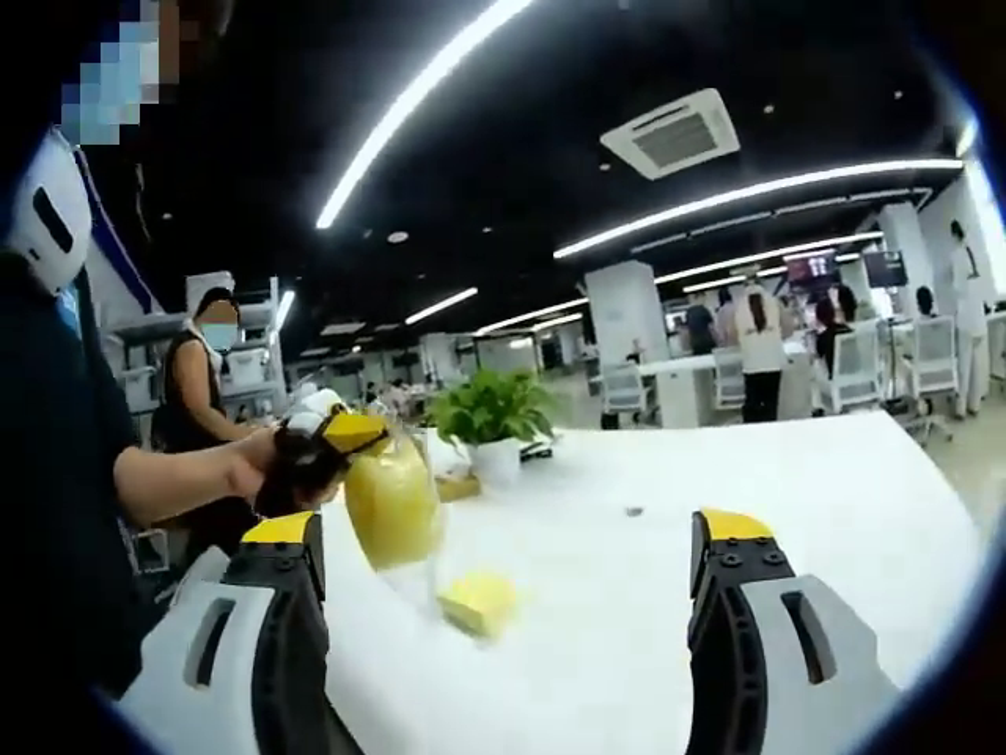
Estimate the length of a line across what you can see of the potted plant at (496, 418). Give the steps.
True size: about 25.0 cm
Opposite edges: (469, 444), (536, 382)
Size in the image = sqrt((536 - 469)^2 + (444 - 382)^2) = 91 px
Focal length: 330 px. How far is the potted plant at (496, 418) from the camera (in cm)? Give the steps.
Depth = focal length * true size / size in the image = 330 * 25.0 / 91 = 90.7 cm
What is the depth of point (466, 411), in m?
0.861
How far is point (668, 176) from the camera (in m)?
2.748
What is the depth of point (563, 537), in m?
0.546
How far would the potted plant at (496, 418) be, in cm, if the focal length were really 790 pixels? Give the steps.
Depth = focal length * true size / size in the image = 790 * 25.0 / 91 = 217.0 cm
